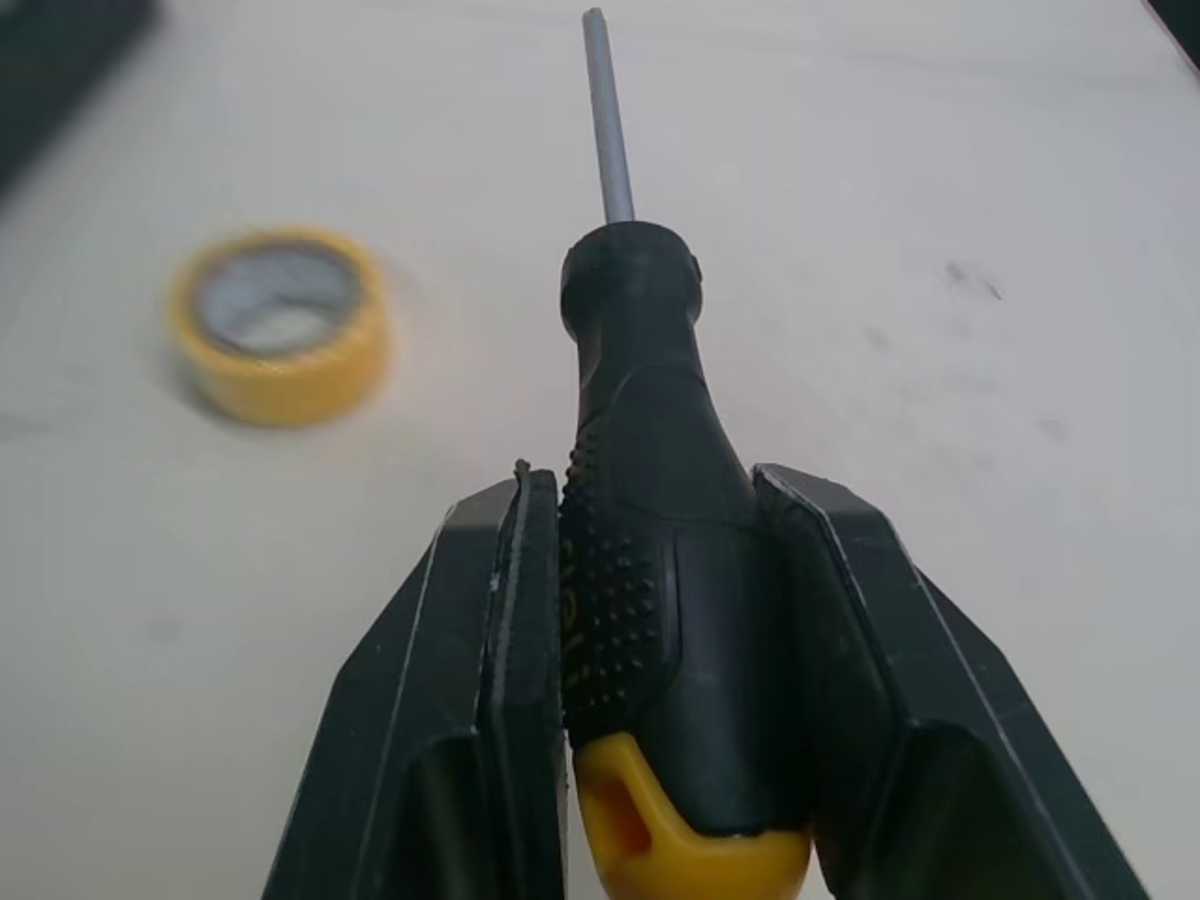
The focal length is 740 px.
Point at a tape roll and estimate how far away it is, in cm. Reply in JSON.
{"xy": [276, 310], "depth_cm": 17.5}
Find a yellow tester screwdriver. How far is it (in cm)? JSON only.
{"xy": [677, 627], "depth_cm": 7.1}
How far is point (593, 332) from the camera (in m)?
0.104
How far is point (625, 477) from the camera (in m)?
0.084
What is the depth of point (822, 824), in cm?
6.7
